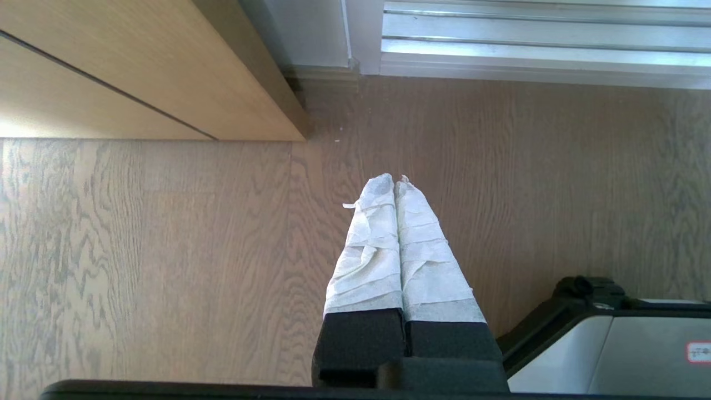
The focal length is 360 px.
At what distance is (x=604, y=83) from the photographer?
2.086 ft

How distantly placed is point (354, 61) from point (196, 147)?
321 mm

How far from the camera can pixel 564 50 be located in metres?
0.58

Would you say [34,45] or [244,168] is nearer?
[34,45]

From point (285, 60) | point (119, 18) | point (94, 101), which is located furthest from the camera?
point (285, 60)

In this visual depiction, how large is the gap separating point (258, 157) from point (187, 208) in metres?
0.16

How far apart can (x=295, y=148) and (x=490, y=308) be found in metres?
0.45

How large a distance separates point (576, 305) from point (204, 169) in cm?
60.8

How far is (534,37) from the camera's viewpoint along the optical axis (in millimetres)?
579

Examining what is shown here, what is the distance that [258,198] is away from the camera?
0.65 meters

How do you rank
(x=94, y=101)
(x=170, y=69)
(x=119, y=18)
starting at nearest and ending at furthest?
1. (x=119, y=18)
2. (x=170, y=69)
3. (x=94, y=101)

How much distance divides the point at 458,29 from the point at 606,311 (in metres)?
0.46

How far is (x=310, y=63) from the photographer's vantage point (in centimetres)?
58.9

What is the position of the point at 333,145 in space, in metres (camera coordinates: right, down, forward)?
(-0.039, -0.110, 0.657)

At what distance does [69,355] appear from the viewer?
671 millimetres

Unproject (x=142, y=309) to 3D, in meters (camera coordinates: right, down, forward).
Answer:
(-0.390, 0.190, 0.660)

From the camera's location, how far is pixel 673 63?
57.3cm

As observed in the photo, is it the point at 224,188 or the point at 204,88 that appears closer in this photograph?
the point at 204,88

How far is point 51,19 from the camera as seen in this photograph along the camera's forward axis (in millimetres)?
241

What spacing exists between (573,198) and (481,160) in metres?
0.18

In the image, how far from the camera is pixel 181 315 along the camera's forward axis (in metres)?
0.66

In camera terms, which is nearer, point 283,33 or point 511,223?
point 283,33

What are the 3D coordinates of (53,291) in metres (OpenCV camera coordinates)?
(-0.564, 0.159, 0.672)
